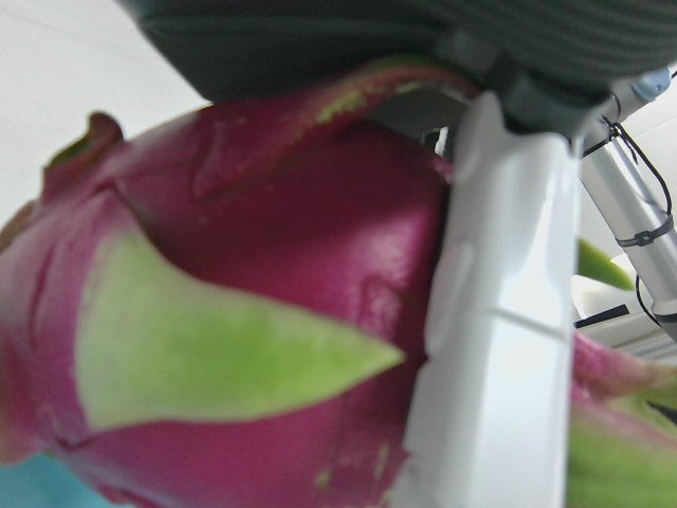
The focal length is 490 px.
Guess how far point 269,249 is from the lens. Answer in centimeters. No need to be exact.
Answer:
8 cm
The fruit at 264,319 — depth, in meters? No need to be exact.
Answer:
0.07 m
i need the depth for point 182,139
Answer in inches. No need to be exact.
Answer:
3 in
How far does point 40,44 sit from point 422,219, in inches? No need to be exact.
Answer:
19 in
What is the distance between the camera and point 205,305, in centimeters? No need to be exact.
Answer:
8 cm
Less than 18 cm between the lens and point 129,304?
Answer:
Yes
